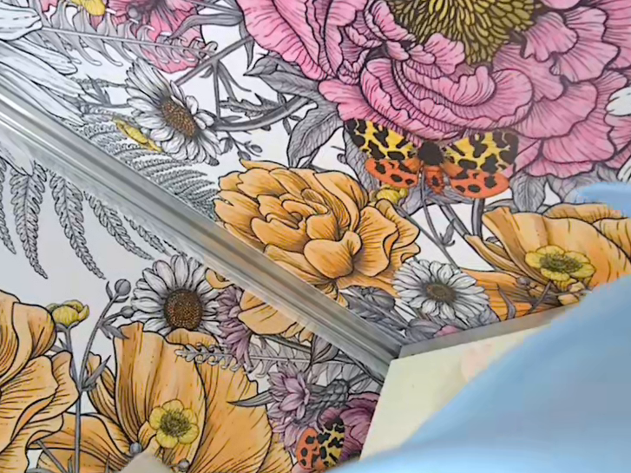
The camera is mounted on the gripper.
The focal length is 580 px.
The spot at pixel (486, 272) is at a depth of 65cm.
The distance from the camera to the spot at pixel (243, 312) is 82cm.
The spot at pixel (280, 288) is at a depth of 84cm.
